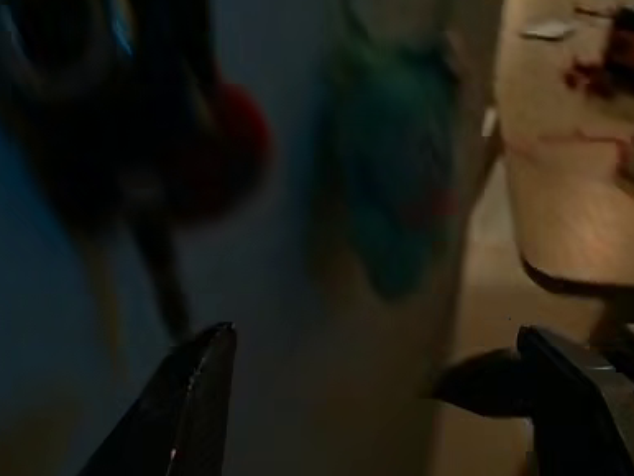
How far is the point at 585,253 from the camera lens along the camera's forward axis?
49.6 centimetres

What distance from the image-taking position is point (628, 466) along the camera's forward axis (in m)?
0.07

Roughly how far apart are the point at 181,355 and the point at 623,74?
2.920ft

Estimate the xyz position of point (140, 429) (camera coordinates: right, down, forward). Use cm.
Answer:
(-2.1, 2.3, 7.9)

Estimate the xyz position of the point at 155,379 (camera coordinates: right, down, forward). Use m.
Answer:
(-0.022, 0.019, 0.088)

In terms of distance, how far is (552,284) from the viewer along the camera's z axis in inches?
18.50

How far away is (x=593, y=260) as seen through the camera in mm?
487

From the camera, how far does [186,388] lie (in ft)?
0.29

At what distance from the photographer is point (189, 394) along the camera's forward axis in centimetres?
8.6

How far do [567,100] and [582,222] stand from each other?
304 millimetres

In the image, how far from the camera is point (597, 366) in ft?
0.28

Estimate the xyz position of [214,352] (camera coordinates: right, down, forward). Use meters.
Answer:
(-0.015, 0.017, 0.098)

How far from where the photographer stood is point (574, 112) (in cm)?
76.0

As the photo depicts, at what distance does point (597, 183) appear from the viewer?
1.963ft
